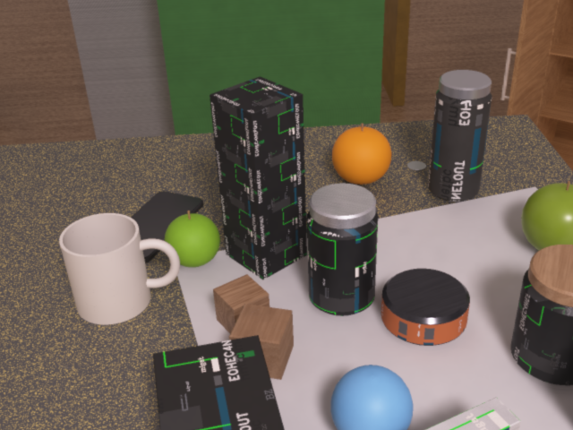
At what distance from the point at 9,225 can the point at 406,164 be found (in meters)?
0.525

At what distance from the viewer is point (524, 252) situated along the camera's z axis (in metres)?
0.803

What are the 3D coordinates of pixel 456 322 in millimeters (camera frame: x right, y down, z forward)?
(160, 102, 670)

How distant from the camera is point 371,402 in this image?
1.793ft

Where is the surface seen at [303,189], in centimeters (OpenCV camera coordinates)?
(1.8, -2.7, 76.3)

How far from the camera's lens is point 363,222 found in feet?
2.180

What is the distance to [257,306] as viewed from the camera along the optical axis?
0.668m

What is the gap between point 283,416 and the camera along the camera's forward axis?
2.021 feet

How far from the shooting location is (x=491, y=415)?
0.523m

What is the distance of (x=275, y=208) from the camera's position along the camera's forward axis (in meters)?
0.745

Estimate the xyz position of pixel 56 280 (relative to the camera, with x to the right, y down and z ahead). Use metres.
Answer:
(-0.254, 0.073, 0.795)

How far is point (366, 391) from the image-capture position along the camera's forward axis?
0.551m

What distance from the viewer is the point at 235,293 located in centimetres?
69.7
